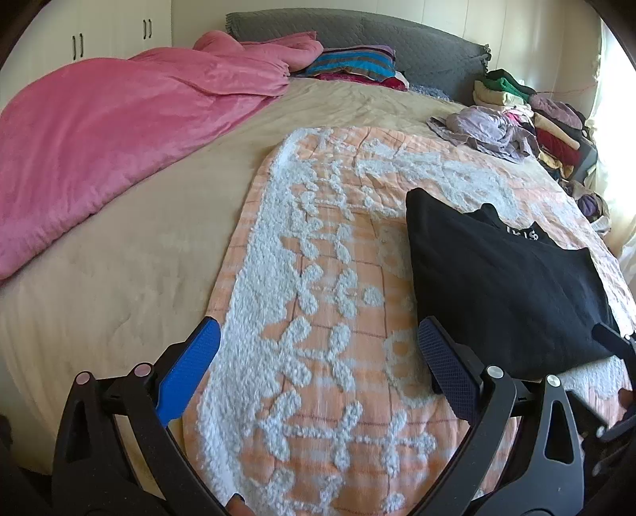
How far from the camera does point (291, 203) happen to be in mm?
295

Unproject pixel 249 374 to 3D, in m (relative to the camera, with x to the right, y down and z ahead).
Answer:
(-0.050, 0.089, 0.158)

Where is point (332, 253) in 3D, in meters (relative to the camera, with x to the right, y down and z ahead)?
(0.015, 0.001, 0.246)

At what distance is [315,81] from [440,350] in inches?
57.43

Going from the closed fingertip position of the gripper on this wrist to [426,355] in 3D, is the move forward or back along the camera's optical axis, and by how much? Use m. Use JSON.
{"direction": "back", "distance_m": 0.033}

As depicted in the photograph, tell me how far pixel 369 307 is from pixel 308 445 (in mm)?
126

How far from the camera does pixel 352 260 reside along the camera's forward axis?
241mm

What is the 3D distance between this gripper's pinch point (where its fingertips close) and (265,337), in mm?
73

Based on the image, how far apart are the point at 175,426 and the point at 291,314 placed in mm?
135

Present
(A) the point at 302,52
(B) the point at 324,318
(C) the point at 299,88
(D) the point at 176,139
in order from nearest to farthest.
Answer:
1. (B) the point at 324,318
2. (D) the point at 176,139
3. (C) the point at 299,88
4. (A) the point at 302,52

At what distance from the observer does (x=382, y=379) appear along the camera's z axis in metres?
0.162

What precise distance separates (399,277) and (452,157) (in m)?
0.424

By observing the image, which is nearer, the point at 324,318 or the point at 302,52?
the point at 324,318

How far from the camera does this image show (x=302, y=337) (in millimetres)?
184

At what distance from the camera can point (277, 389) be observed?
0.500 ft

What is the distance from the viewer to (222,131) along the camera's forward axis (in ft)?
1.635

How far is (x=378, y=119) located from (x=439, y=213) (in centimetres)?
53.4

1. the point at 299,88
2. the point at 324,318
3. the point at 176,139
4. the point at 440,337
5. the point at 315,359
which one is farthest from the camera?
the point at 299,88

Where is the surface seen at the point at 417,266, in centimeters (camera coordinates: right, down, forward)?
(9.4, 1.3, 21.7)

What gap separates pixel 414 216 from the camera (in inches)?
9.71

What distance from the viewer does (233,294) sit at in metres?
0.207

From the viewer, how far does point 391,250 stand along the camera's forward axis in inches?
10.02

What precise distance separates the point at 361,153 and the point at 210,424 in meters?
0.455

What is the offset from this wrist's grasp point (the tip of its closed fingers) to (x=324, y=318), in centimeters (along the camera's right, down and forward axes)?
(0.6, 1.9, 6.8)

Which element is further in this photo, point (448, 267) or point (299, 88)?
point (299, 88)

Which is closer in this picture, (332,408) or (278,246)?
(332,408)

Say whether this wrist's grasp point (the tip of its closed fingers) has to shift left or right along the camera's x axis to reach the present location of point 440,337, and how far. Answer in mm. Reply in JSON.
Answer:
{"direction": "right", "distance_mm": 51}
